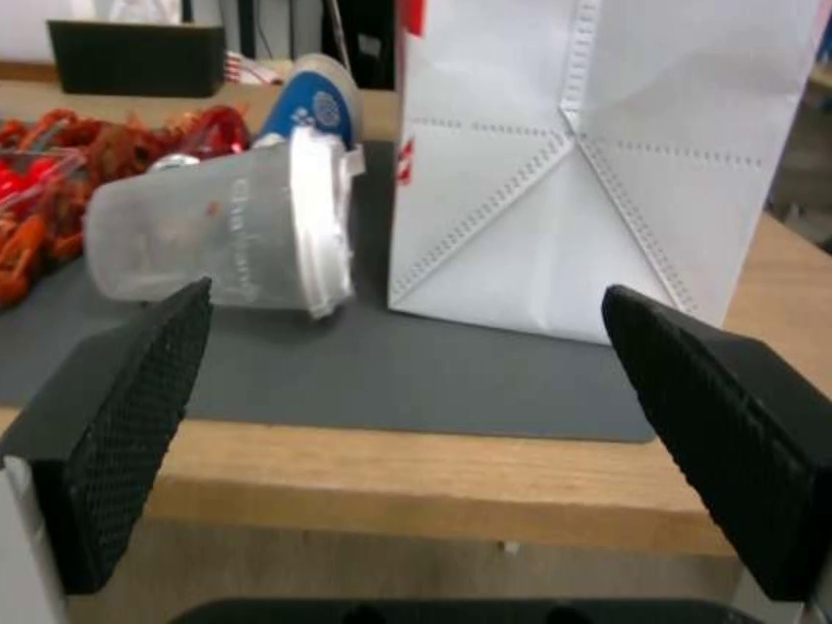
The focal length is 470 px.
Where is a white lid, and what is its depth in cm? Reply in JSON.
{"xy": [321, 226], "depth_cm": 27.2}
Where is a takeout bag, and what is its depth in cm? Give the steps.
Position in the image: (570, 146)
Opposite edges: (400, 123), (787, 135)
Apparent size = sqrt((787 - 400)^2 + (135 - 123)^2) = 387 px
Real size: about 19.4 cm
Distance = focal length * real size / apparent size = 470 * 19.4 / 387 = 23.6 cm
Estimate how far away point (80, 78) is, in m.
0.717
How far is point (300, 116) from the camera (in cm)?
42.9
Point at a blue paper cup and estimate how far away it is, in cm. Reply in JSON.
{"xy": [318, 107], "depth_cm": 44.0}
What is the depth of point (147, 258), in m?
0.286
